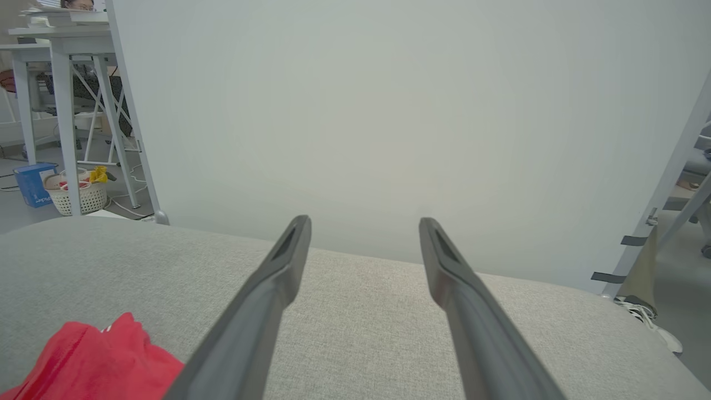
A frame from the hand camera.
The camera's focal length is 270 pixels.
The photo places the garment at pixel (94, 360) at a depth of 21.1 centimetres.
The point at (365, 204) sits 64.3 centimetres from the camera.
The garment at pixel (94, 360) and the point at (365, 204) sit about 50.8 centimetres from each other.
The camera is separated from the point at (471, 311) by 7.0 centimetres.
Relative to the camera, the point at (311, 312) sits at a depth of 32.5 centimetres.
